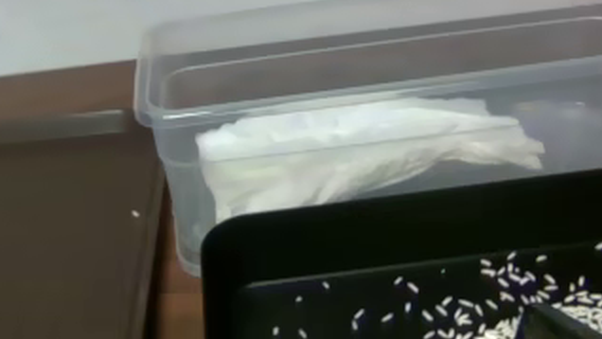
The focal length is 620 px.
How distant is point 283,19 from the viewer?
1.332ft

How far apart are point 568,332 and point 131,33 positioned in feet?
1.833

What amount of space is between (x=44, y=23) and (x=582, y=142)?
469mm

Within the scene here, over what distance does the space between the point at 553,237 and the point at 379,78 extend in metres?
0.151

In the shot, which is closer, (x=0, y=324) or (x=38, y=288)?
(x=0, y=324)

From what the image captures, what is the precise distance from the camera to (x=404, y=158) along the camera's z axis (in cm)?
38.2

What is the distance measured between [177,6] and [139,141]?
0.584 ft

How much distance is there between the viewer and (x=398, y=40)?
1.397 ft

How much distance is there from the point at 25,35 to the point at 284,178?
0.361 metres

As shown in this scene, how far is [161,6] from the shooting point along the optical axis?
0.577 metres

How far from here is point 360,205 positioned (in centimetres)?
33.2

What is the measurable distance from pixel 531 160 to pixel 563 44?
101 mm

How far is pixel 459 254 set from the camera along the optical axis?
1.150 feet

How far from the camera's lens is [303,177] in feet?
1.199

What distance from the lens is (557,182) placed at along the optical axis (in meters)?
0.344

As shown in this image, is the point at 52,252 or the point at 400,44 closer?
the point at 52,252

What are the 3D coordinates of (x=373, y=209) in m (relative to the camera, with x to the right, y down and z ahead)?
(0.036, 0.020, 0.333)

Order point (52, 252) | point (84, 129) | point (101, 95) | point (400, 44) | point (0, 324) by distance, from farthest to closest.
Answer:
point (101, 95) → point (84, 129) → point (400, 44) → point (52, 252) → point (0, 324)

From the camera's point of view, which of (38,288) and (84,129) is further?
(84,129)

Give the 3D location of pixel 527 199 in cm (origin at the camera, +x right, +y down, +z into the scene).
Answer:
(11.6, 1.5, 34.5)

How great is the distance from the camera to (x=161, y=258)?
357 millimetres

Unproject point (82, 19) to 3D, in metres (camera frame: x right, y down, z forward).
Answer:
(-0.214, -0.147, 0.571)

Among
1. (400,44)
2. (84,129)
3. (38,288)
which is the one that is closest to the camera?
(38,288)
